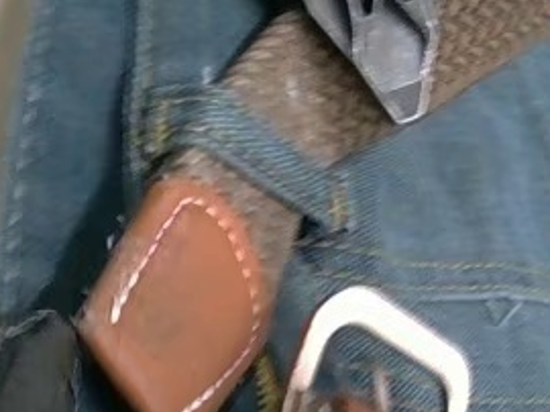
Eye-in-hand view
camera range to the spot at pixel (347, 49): 14.2 centimeters
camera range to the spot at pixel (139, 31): 14.2 centimeters
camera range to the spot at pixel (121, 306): 10.4 centimeters
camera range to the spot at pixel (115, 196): 12.4 centimeters
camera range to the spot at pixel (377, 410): 11.2 centimeters
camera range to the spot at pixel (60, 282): 11.1 centimeters
